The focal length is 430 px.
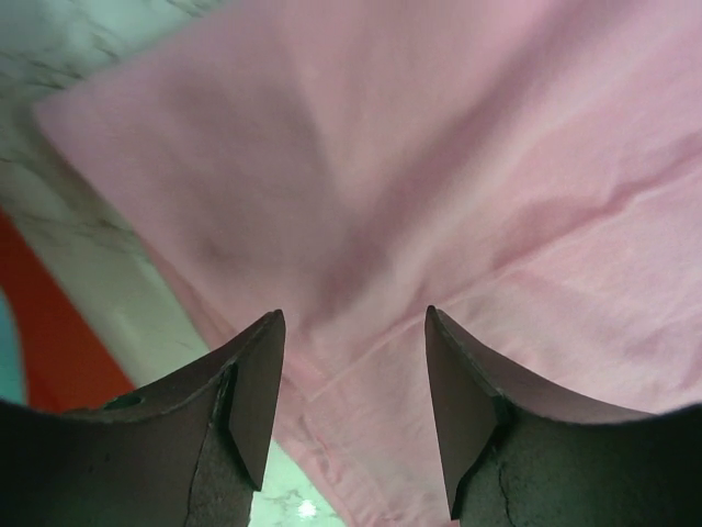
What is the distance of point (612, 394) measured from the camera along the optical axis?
0.24 metres

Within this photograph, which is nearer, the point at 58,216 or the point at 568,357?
the point at 58,216

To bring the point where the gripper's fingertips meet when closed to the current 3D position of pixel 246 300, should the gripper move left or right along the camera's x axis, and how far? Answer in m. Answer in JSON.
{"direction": "left", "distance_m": 0.046}

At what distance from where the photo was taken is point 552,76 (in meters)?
0.16

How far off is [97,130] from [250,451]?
0.12 metres

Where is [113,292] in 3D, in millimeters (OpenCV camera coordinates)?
(-99, 11, 174)

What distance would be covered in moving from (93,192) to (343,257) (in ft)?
0.32

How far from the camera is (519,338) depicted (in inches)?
8.28

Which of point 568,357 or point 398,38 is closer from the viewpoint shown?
point 398,38

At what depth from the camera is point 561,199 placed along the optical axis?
0.18m

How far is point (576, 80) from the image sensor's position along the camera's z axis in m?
0.16

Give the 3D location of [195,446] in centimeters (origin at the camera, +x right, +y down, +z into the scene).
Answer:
(-2.6, 2.9, 6.9)

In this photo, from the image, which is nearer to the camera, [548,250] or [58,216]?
[58,216]

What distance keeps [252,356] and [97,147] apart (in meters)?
0.10

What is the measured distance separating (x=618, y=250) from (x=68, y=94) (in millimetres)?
226

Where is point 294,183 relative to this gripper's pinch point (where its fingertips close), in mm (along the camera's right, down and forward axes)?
(-22, -49, 13)

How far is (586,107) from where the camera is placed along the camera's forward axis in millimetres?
162

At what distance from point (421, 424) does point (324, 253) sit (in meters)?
0.12

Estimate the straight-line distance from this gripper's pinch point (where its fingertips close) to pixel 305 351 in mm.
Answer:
59

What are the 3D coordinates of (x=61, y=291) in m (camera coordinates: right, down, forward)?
(-0.118, 0.011, 0.170)

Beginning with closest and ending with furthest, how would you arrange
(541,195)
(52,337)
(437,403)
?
1. (437,403)
2. (52,337)
3. (541,195)

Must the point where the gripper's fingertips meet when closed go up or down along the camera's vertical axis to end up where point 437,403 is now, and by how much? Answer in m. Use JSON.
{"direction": "down", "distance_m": 0.023}

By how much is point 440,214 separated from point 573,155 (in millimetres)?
57

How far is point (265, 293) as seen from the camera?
0.18 meters

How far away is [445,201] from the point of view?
0.17 m

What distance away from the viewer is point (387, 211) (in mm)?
172

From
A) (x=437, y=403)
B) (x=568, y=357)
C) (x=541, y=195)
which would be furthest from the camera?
(x=568, y=357)
